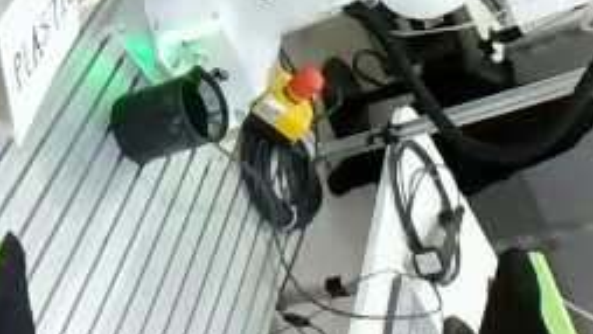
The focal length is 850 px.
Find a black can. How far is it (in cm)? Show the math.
Position in the image: (171, 117)
Opposite edges: (116, 136), (222, 100)
Apparent size = √((222 - 116)² + (136 - 100)²) = 112 px
Actual size ≈ 12.2 cm
Distance = focal length × actual size / apparent size = 850 × 12.2 / 112 = 92.6 cm
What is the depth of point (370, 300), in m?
1.04
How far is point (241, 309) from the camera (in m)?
1.00
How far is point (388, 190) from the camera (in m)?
1.16
